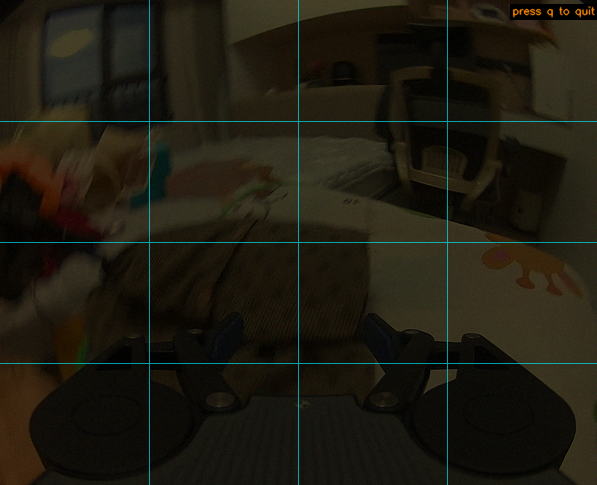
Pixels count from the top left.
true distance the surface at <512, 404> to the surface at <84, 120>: 138.4 cm
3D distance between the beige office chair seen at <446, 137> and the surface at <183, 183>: 97.7 cm
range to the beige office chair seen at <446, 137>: 94.5 cm
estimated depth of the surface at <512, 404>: 4.5 cm
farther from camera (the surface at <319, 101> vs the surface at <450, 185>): The surface at <319, 101>
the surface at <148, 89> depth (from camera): 211.0 cm
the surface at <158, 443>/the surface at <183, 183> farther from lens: The surface at <183, 183>
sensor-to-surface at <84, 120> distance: 80.2 cm
